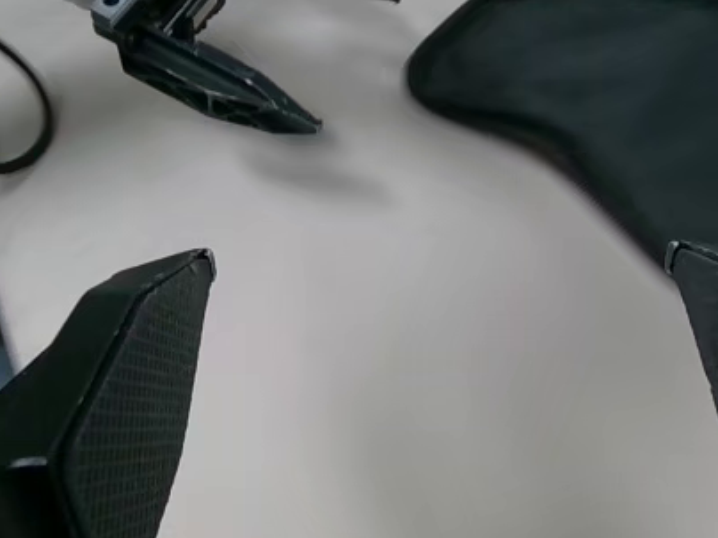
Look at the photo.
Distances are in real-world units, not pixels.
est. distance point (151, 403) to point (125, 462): 0.009 meters
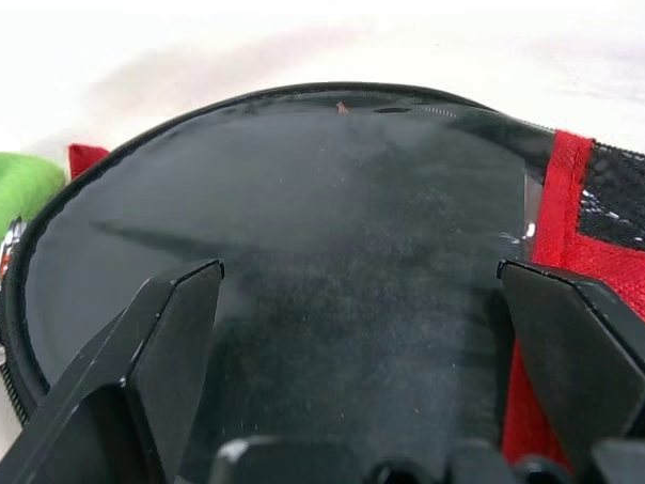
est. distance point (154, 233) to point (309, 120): 0.075 meters
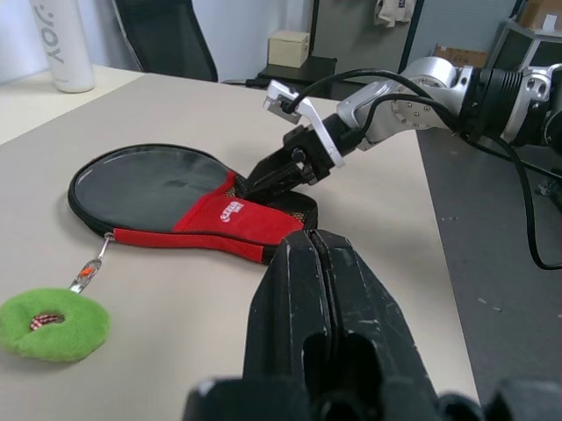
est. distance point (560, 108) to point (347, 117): 0.174 meters
